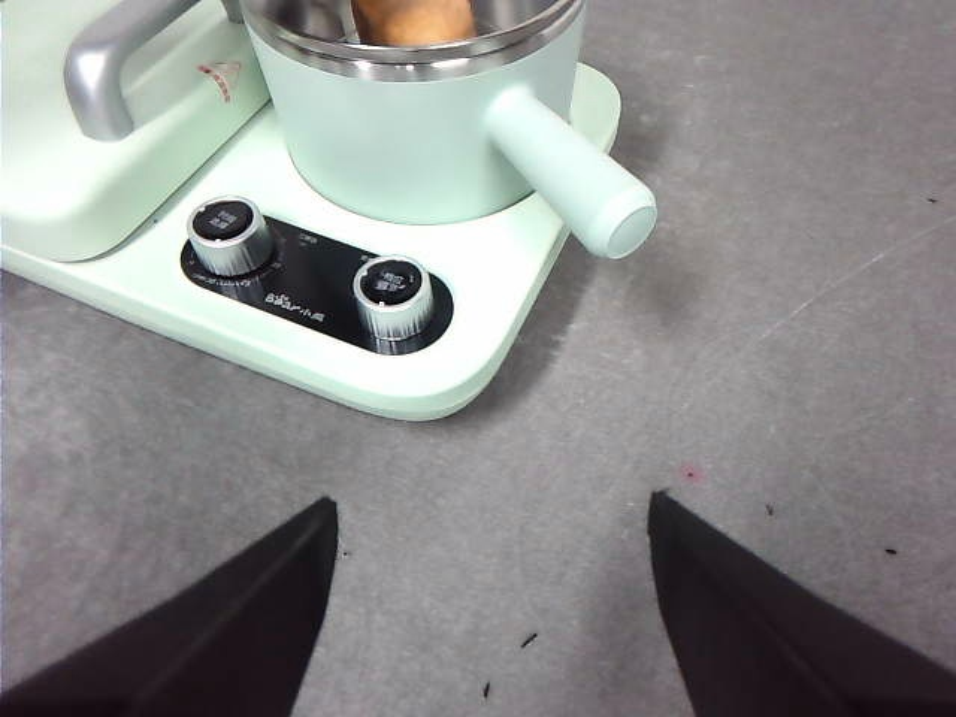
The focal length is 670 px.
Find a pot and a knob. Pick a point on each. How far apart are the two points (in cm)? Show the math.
Pot: at (436, 133), depth ≈ 29.1 cm
Knob: at (230, 238), depth ≈ 30.6 cm
Gap in the image plane ≈ 10.4 cm
Depth gap = 30.6 - 29.1 = 1.5 cm
Straight-line distance = sqrt(gap in the image plane^2 + depth gap^2) = sqrt(10.4^2 + 1.5^2) = 10.5 cm
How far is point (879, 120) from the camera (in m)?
0.48
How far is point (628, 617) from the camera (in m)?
0.28
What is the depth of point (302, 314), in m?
0.30
